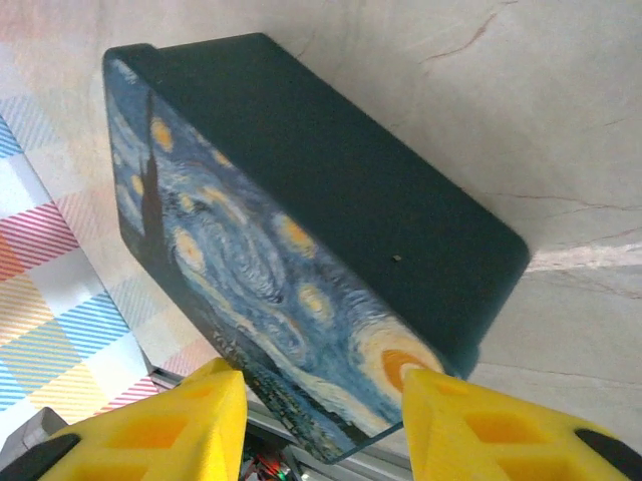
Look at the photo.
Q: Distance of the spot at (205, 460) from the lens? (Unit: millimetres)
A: ~63 mm
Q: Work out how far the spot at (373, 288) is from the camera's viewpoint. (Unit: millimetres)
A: ~113 mm
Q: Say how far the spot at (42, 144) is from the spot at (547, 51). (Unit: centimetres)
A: ~58.4 cm
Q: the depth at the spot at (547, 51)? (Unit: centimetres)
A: ~12.2 cm
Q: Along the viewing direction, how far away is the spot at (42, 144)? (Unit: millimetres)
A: ~511 mm
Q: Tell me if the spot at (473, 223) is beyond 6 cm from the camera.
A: yes
